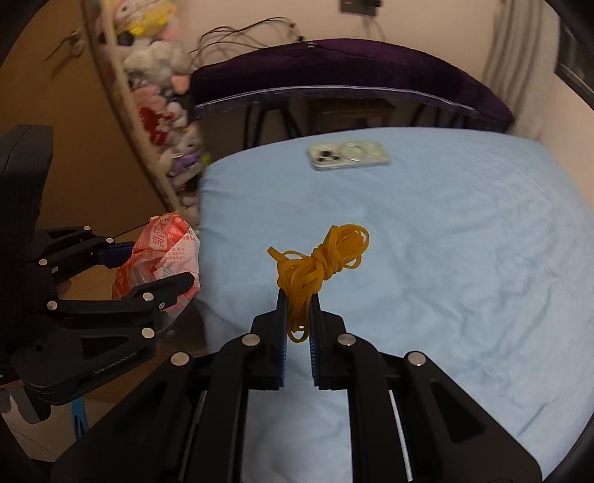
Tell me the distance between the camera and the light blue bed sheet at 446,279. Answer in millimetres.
About 270 millimetres
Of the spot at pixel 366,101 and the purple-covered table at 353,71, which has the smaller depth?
The purple-covered table at 353,71
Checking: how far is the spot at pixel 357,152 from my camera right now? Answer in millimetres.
About 415 millimetres
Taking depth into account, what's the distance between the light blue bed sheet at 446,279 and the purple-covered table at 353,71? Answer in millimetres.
About 620 millimetres
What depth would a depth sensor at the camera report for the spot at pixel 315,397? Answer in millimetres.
About 204 millimetres
